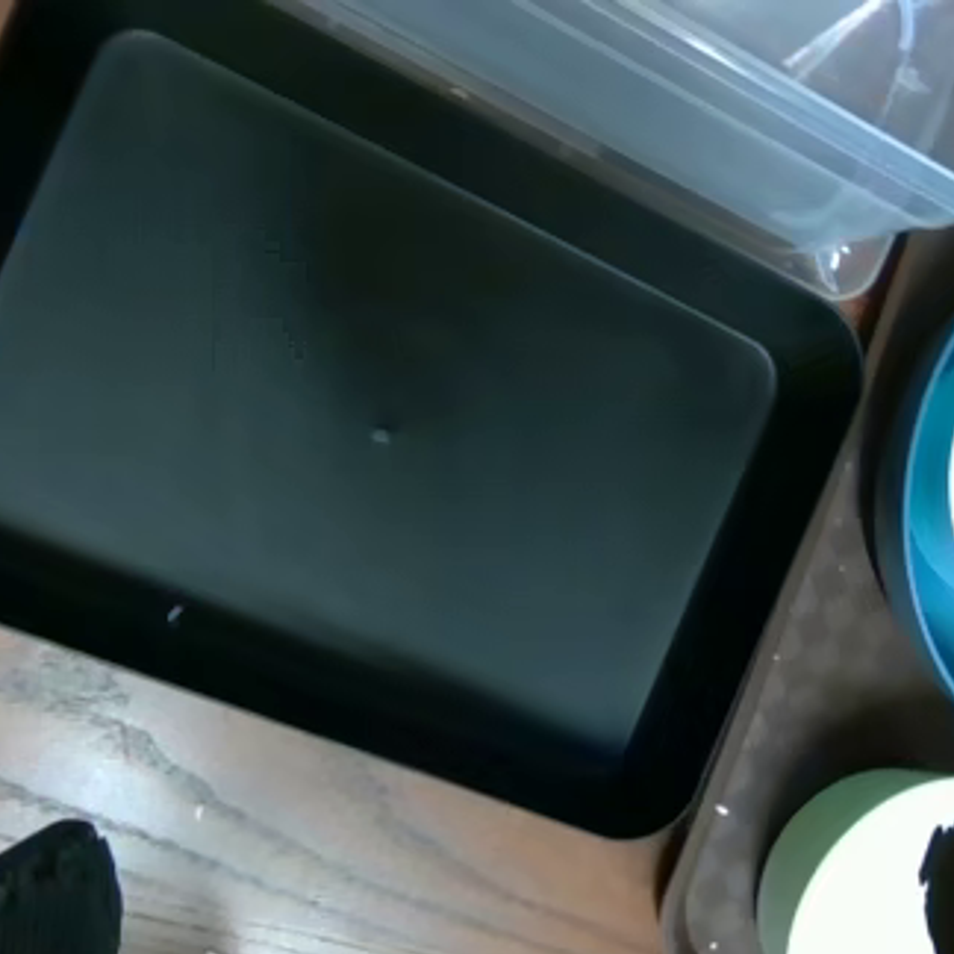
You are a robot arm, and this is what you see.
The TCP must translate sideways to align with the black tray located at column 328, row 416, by 6 centimetres left.
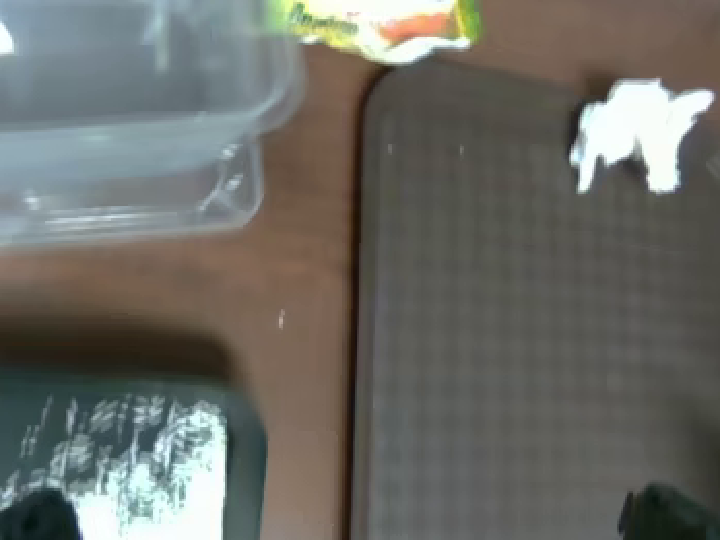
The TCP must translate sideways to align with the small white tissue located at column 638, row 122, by 18 centimetres right.
